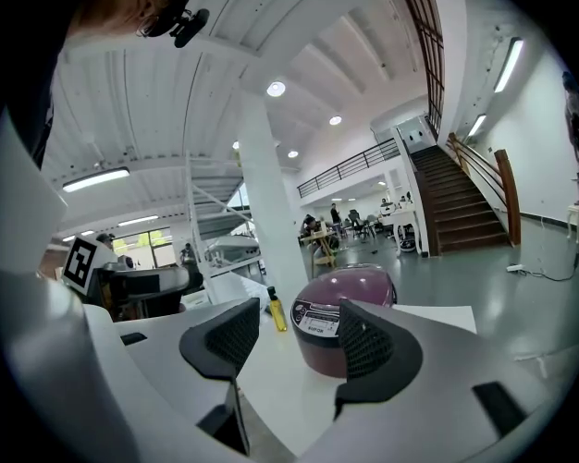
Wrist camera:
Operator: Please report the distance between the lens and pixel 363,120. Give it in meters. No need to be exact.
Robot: 4.74 meters
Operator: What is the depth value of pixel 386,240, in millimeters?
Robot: 3299 millimeters
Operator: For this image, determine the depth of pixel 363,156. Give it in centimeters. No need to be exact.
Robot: 514 centimeters
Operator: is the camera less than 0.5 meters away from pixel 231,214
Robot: no
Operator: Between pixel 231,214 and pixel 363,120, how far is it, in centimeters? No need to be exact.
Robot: 711 centimeters
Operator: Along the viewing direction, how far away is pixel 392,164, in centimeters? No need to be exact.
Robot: 433 centimeters
